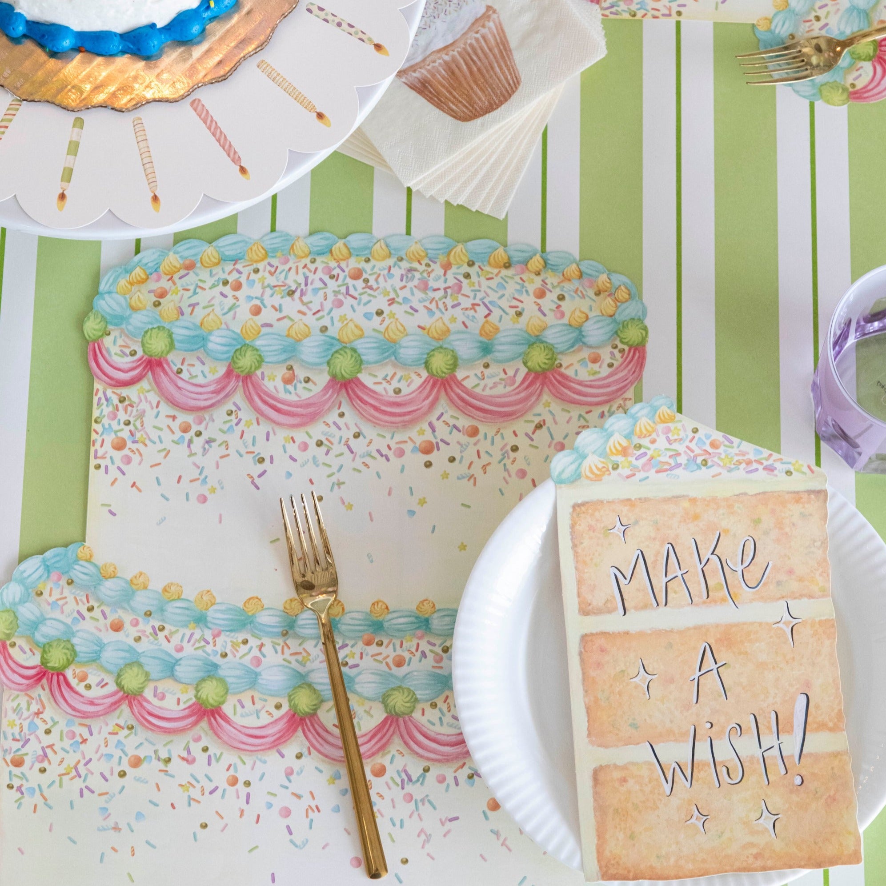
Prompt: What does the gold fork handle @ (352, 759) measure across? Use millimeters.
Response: 8 millimeters

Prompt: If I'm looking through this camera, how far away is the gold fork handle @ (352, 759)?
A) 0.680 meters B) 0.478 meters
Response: A)

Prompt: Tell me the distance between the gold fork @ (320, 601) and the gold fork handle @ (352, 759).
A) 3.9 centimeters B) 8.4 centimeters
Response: B)

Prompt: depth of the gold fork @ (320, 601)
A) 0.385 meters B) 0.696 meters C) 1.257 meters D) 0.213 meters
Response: B)

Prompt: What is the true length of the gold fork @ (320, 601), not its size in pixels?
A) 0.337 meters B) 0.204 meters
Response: B)

